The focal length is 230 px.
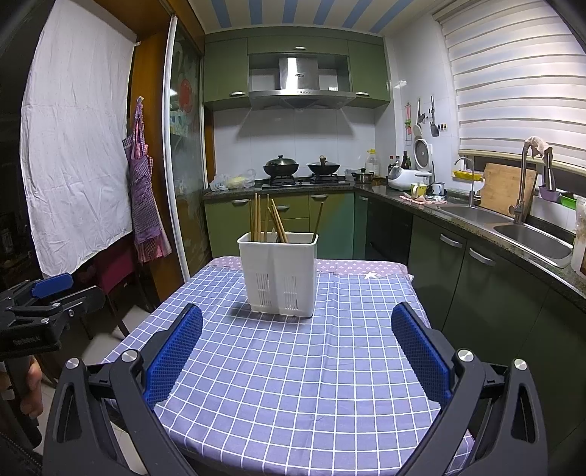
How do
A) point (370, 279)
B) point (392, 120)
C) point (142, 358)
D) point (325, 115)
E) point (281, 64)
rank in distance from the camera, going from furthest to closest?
point (325, 115), point (392, 120), point (281, 64), point (370, 279), point (142, 358)

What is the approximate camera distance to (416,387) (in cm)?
25.3

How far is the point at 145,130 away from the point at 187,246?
84.8cm

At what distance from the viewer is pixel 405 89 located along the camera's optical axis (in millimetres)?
1670

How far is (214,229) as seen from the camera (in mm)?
1925

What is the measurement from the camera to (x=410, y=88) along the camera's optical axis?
1.594 m

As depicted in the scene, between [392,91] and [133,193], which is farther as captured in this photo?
[392,91]

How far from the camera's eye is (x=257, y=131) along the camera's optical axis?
2192mm

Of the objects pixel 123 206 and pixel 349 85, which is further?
pixel 349 85

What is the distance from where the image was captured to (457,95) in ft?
3.736

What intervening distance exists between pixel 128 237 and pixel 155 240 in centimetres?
23.7

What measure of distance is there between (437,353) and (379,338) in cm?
35.4

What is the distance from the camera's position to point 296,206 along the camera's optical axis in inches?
75.87

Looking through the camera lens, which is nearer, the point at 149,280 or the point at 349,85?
the point at 149,280

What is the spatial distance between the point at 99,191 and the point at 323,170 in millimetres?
1759

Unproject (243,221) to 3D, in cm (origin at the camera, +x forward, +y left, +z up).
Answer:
(192.8, 41.4, 13.6)

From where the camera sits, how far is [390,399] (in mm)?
245

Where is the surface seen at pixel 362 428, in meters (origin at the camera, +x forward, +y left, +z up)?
(0.208, -0.087, -0.238)

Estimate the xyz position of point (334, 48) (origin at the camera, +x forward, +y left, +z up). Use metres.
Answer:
(1.628, -0.382, 1.789)

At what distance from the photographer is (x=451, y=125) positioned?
1249 millimetres

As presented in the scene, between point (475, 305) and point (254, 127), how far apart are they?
2324 millimetres

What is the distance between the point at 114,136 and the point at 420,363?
156.0 cm

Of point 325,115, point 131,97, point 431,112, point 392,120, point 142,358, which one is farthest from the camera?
point 325,115
